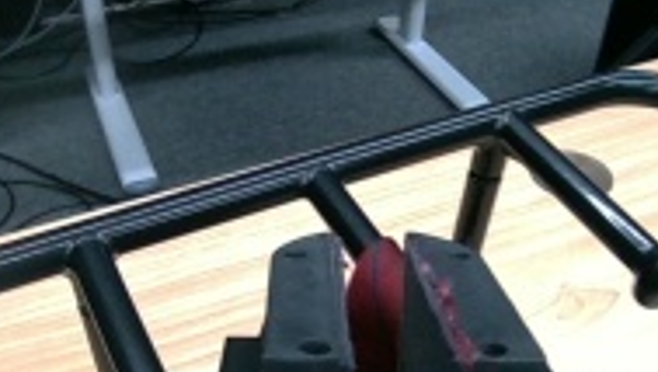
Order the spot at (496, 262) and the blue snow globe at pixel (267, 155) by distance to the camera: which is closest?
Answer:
I can't find the blue snow globe in this picture.
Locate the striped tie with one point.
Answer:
I'd need a view that shows the striped tie, and this one doesn't.
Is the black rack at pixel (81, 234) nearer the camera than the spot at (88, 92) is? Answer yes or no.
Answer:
Yes.
